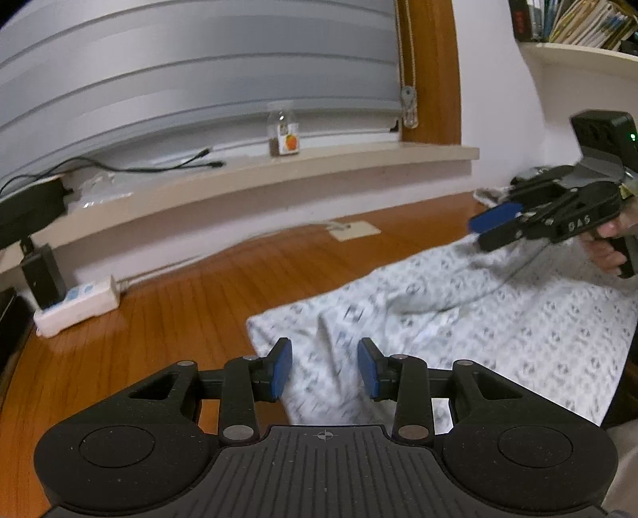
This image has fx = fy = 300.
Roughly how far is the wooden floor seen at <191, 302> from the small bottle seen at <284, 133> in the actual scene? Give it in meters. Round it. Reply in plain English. Best guess: 0.28 m.
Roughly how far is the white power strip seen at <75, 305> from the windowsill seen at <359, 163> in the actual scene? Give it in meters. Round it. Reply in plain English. Best guess: 0.43 m.
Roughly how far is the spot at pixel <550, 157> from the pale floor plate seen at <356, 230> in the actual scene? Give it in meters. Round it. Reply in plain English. Best guess: 0.92 m.
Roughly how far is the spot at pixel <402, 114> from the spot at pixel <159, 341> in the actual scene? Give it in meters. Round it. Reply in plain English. Best guess: 0.60 m.
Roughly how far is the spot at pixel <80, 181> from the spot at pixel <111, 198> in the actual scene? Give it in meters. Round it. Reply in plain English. Best guess: 0.13 m.
